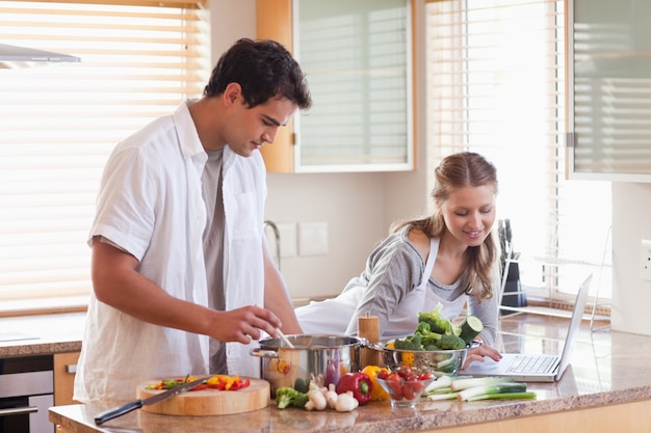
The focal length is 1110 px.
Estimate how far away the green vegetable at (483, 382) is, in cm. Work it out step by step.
Edges: (451, 387), (509, 379)
True span across the view ≈ 12.5 cm
Apparent span = √((509 − 451)² + (387 − 379)²) = 59 px
Distance = focal length × true span / apparent span = 1110 × 12.5 / 59 = 235.2 cm
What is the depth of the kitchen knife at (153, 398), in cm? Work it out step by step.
Edges: (93, 420), (211, 375)
True span across the view ≈ 23.9 cm
Apparent span = √((211 − 93)² + (420 − 375)²) = 126 px
Distance = focal length × true span / apparent span = 1110 × 23.9 / 126 = 210.5 cm
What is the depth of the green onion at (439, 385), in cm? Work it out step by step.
Edges: (425, 389), (452, 380)
True span across the view ≈ 6.0 cm
Apparent span = √((452 − 425)² + (389 − 380)²) = 28 px
Distance = focal length × true span / apparent span = 1110 × 6.0 / 28 = 237.9 cm
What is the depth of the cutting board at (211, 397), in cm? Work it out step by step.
Edges: (136, 397), (270, 393)
True span across the view ≈ 25.9 cm
Apparent span = √((270 − 136)² + (397 − 393)²) = 134 px
Distance = focal length × true span / apparent span = 1110 × 25.9 / 134 = 214.5 cm
